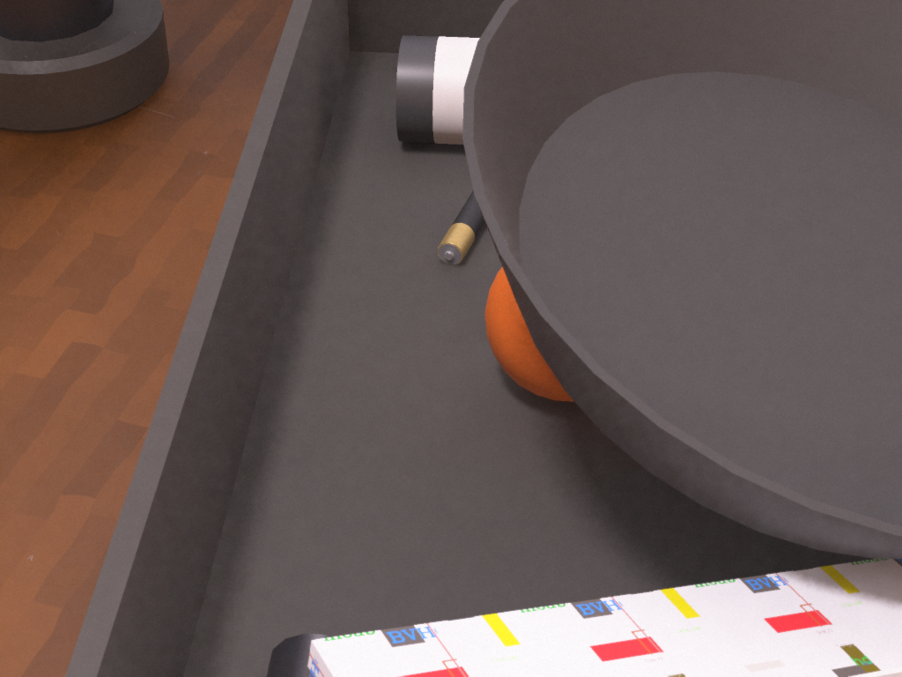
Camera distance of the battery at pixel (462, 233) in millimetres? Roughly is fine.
629

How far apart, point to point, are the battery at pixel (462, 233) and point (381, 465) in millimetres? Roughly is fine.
122

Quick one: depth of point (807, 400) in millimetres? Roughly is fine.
475

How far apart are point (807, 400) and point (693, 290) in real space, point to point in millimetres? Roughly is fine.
47

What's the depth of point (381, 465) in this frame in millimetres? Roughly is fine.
543

